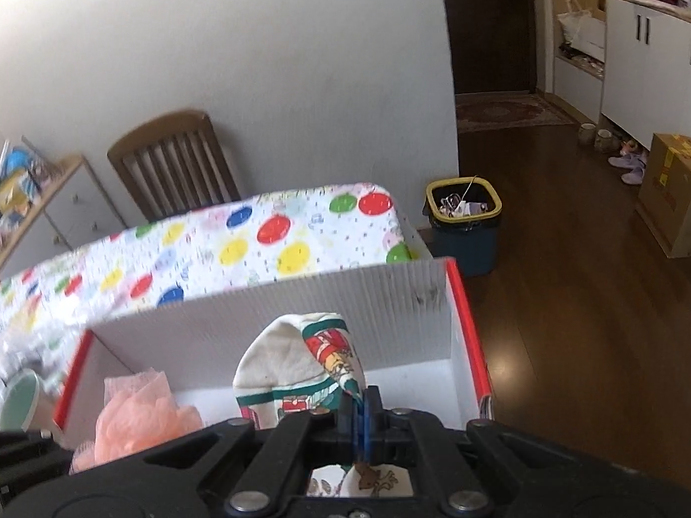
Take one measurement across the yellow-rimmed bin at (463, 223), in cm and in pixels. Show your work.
True size ≈ 22.6 cm
Edge pixels: (428, 221), (497, 229)
Size in the image = √((497 - 428)² + (229 - 221)²) = 69 px
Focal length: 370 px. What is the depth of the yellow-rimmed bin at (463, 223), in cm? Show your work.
Depth = focal length · true size / size in the image = 370 · 22.6 / 69 = 121.2 cm
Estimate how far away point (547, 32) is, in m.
1.841
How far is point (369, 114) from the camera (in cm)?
104.9
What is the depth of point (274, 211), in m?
0.463
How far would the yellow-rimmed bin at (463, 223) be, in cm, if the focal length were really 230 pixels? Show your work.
Depth = focal length · true size / size in the image = 230 · 22.6 / 69 = 75.3 cm
